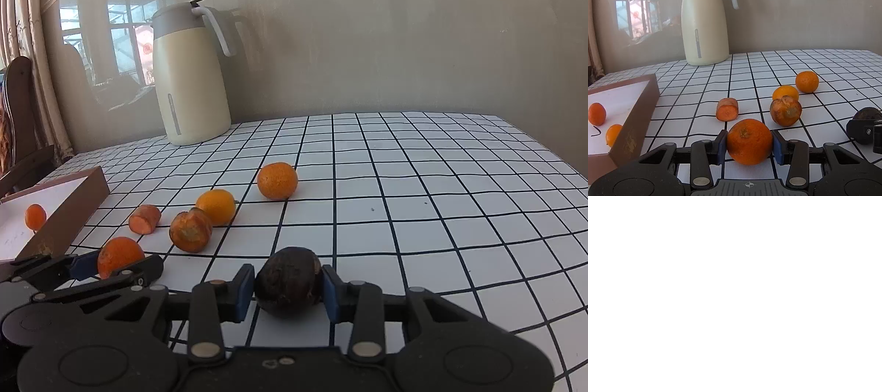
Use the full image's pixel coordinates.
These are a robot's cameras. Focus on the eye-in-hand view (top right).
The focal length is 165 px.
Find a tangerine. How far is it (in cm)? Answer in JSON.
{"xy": [749, 141], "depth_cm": 12.2}
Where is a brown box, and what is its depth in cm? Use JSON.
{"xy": [637, 116], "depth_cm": 16.9}
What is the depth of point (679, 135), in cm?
18.7
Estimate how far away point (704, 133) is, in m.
0.19
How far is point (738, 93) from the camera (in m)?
0.28
